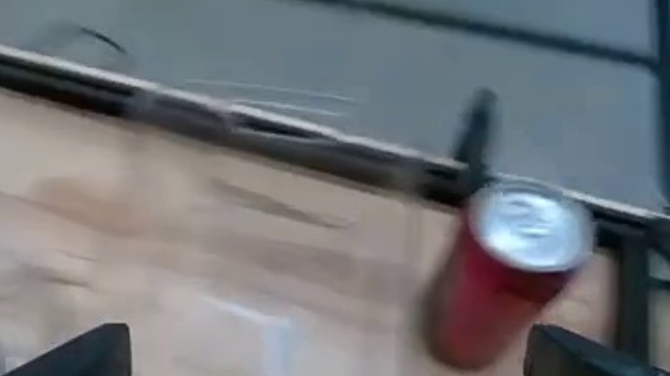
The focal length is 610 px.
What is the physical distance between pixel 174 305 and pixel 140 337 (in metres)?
0.03

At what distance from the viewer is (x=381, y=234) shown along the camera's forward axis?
448 mm

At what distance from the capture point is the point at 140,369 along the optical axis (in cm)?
36.6

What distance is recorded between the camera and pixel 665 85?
6.218ft

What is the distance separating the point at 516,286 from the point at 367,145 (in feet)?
0.67

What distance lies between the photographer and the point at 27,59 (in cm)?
49.8

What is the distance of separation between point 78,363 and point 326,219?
14.60 inches

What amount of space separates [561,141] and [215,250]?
1467 mm

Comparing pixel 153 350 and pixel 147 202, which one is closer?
pixel 153 350

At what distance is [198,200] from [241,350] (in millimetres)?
123

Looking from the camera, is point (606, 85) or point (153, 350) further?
point (606, 85)

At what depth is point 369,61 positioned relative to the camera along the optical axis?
1.84 metres

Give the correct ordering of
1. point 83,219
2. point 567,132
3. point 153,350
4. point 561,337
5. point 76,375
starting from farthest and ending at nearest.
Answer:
point 567,132 > point 83,219 > point 153,350 > point 561,337 > point 76,375

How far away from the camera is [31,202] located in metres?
0.43

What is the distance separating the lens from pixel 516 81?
1847 mm

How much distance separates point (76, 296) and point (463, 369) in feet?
0.85

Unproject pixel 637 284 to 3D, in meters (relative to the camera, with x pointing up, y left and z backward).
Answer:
(-0.066, -0.199, -0.425)

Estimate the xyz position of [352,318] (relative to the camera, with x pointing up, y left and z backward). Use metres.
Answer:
(-0.087, -0.011, -0.405)

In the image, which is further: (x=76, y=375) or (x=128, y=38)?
(x=128, y=38)

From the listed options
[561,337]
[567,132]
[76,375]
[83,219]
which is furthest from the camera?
[567,132]

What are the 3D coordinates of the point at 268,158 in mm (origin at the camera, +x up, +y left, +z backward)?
(22, 53, -479)

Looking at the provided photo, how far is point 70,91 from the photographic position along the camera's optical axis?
1.596ft

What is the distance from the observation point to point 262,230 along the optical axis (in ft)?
1.44
